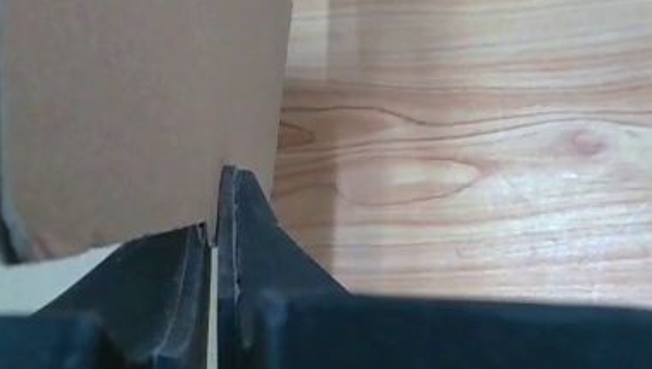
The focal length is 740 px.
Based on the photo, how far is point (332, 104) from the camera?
24.0cm

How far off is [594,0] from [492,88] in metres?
0.04

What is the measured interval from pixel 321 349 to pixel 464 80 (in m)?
0.21

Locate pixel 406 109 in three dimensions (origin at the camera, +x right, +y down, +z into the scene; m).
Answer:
(0.024, -0.024, 0.236)

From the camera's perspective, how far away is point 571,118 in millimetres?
229

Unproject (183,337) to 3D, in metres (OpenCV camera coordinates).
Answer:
(-0.014, 0.015, 0.073)

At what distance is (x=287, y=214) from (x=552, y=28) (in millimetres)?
99

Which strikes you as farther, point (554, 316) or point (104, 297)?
point (104, 297)

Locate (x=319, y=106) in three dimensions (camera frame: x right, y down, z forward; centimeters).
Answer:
(-0.2, -2.6, 24.0)

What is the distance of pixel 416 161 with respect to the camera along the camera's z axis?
237mm

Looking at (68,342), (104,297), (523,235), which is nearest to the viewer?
(68,342)

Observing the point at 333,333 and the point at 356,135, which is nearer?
the point at 333,333

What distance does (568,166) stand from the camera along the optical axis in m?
0.23

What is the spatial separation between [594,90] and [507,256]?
0.180ft

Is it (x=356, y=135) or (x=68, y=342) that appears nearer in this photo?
(x=68, y=342)

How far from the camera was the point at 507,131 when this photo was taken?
0.762ft

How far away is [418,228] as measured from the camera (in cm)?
24.0

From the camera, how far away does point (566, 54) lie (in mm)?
227

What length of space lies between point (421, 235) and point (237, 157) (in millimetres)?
99

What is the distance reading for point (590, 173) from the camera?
0.754 ft

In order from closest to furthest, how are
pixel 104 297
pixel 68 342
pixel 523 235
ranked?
pixel 68 342, pixel 104 297, pixel 523 235

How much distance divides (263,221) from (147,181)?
0.02 metres

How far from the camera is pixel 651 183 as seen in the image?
0.747ft
